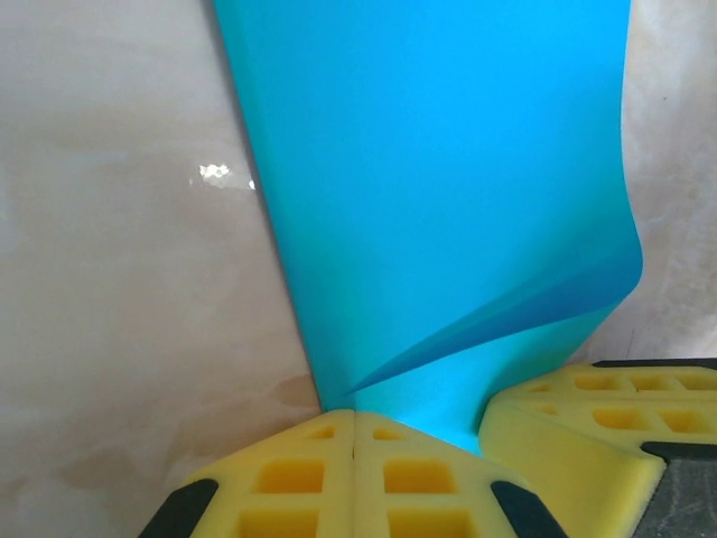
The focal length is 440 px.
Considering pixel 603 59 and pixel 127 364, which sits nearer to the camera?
pixel 127 364

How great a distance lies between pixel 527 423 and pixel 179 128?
0.292 feet

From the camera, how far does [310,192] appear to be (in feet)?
0.25

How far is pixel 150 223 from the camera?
66 millimetres

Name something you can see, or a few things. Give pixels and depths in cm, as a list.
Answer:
- paper [448,168]: 8.9 cm

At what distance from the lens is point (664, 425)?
86mm

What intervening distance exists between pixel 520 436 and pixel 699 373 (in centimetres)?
4.9

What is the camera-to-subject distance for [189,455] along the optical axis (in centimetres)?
7.9

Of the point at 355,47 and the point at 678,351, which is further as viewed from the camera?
the point at 678,351

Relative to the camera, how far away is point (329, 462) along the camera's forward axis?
6.9cm

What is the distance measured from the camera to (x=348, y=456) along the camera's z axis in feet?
0.23

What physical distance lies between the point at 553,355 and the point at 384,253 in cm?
6.6

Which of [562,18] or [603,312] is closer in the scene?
[562,18]

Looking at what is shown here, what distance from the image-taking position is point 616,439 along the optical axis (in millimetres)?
80

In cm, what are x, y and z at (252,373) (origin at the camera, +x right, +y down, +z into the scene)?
(-1.8, 1.9, 8.1)

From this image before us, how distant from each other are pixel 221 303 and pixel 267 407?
0.02 m

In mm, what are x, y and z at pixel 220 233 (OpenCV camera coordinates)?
(-21, -6, 71)

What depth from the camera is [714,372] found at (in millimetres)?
106
